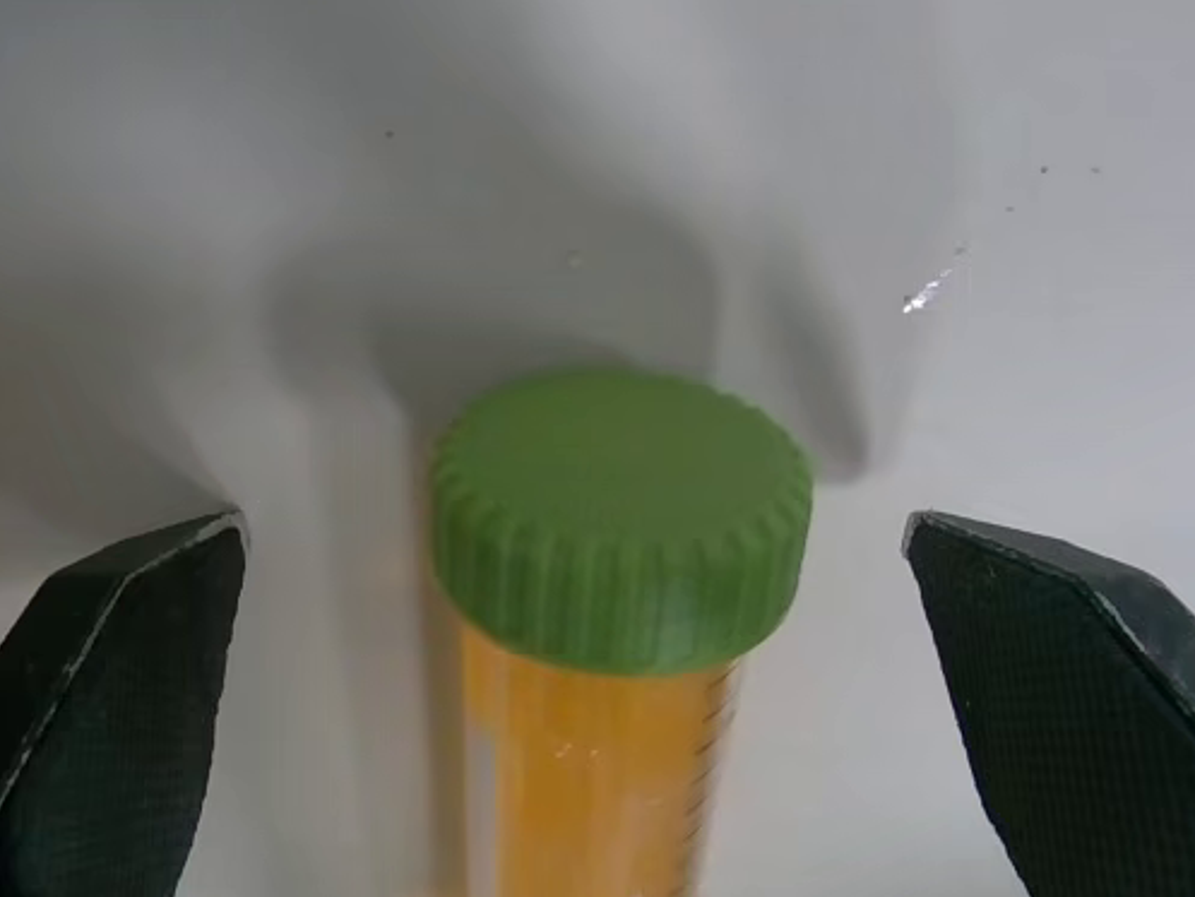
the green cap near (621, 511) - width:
0.032 m
